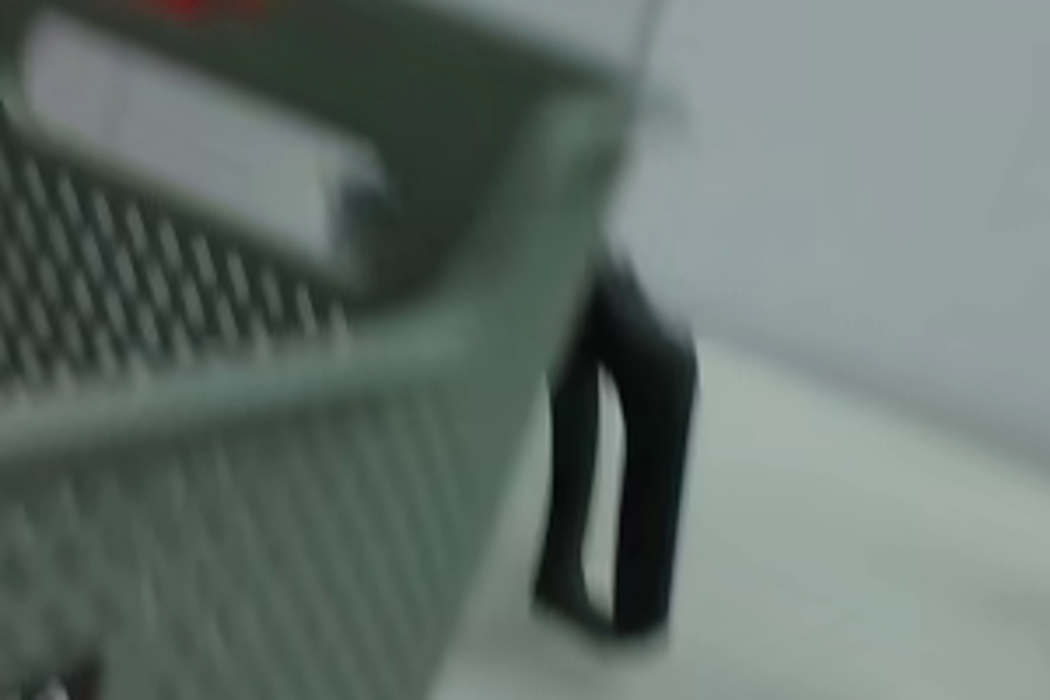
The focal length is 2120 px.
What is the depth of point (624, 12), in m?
0.97
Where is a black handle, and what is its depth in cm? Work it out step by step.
Position in the image: (624, 344)
Edge pixels: (595, 640), (636, 281)
Apparent size = √((636 − 595)² + (640 − 281)²) = 361 px
Physical size ≈ 9.9 cm
Distance = focal length × physical size / apparent size = 2120 × 9.9 / 361 = 58.1 cm
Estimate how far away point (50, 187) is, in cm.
49.5
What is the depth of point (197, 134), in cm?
71.6
